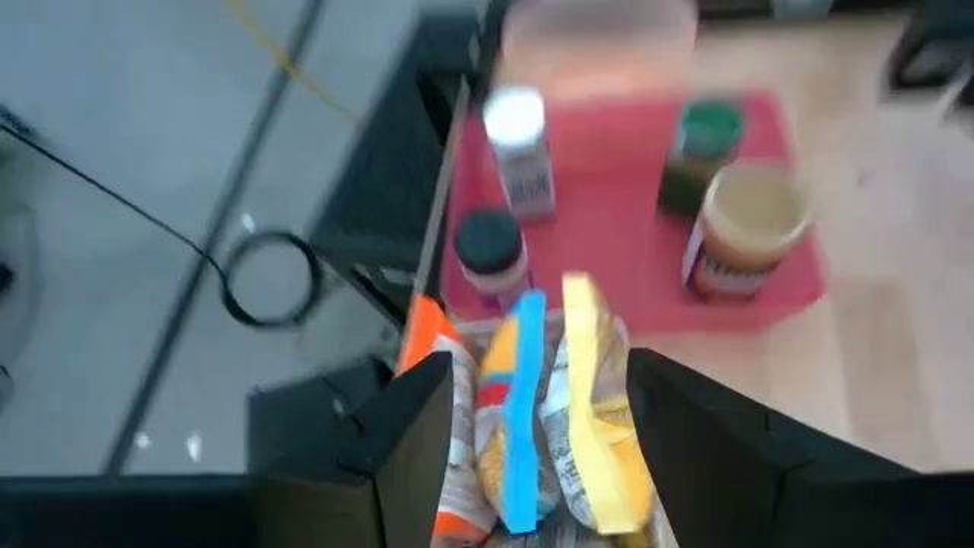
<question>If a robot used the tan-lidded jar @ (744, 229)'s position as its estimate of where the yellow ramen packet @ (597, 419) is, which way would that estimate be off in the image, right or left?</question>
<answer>right</answer>
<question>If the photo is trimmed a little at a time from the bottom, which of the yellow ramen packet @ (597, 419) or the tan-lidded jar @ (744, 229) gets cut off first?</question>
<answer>the yellow ramen packet</answer>
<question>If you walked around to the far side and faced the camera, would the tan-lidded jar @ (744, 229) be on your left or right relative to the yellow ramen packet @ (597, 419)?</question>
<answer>left</answer>
